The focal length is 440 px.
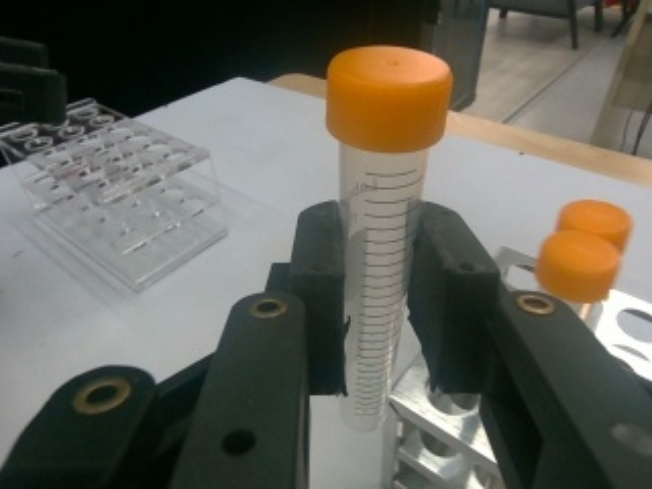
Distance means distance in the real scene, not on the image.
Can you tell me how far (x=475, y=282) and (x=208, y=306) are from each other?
0.243 metres

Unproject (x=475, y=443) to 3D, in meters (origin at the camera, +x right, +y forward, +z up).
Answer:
(0.047, 0.137, -0.063)

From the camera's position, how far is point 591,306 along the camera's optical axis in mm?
122

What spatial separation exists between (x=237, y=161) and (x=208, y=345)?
22.3 cm

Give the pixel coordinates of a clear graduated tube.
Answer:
(384, 239)

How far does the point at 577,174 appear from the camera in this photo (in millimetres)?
394

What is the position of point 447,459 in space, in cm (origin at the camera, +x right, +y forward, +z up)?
(4.5, 16.1, -7.9)

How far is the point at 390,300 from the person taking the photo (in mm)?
91

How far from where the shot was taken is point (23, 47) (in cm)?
27.2

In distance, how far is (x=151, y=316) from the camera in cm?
28.5

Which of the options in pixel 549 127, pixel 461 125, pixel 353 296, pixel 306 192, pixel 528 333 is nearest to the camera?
pixel 528 333

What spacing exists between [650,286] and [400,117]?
0.303m

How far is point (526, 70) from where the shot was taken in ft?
8.733

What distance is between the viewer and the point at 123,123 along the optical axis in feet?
1.134

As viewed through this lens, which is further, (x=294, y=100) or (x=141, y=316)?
(x=294, y=100)

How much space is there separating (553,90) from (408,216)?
9.075 ft

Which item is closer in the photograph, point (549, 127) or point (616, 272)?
point (616, 272)

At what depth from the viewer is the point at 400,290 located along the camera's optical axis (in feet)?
0.294
